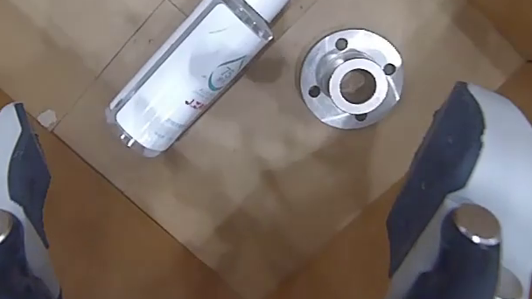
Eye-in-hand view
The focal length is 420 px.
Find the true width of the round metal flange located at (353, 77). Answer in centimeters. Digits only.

5.7

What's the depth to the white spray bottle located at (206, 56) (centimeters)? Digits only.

20.6

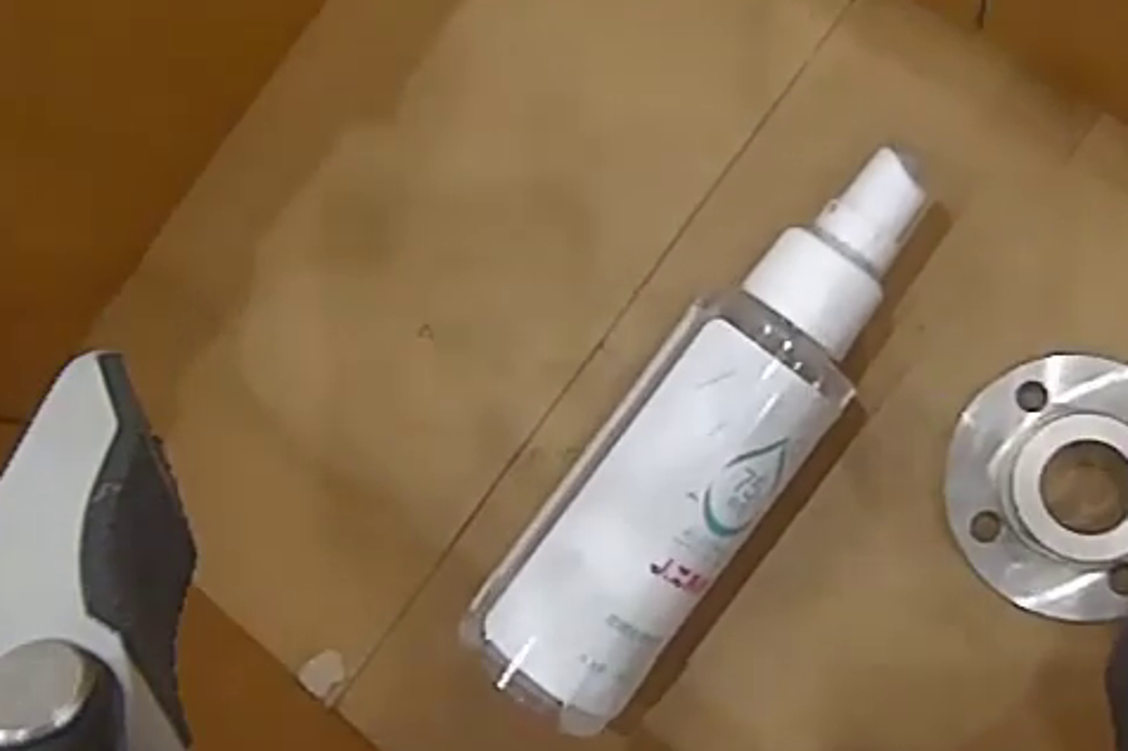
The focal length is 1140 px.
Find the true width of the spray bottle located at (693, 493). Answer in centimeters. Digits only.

4.0

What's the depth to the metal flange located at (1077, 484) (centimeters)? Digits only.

23.7

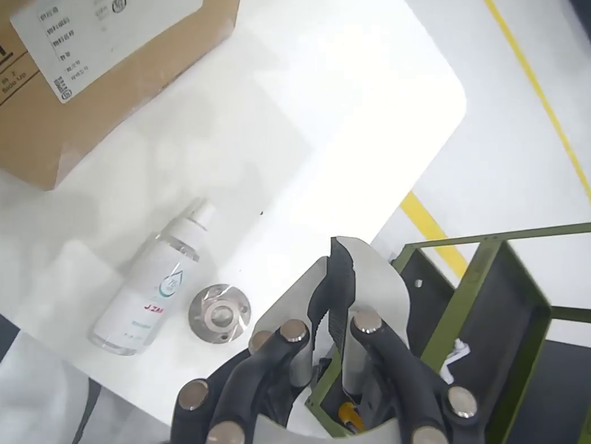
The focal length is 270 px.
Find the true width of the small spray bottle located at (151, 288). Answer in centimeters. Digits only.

4.0

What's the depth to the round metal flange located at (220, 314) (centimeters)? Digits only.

25.3

